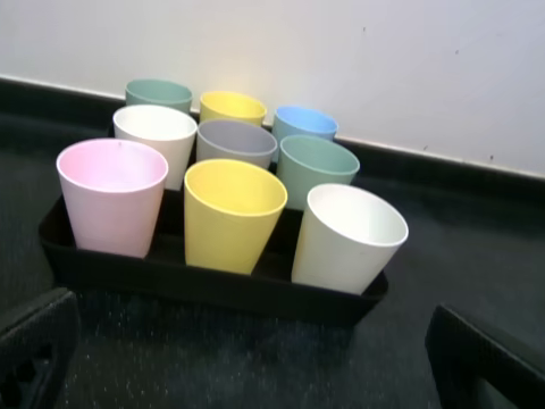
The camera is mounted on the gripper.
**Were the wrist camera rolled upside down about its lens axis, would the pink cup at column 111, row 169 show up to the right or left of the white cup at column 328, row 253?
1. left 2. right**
2

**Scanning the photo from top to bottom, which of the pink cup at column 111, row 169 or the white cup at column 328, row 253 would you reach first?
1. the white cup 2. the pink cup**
2

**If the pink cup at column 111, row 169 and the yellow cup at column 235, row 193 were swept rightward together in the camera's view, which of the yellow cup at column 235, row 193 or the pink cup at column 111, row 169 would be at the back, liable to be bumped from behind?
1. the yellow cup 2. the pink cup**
2

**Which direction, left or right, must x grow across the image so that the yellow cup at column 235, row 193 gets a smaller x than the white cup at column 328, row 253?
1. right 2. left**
1

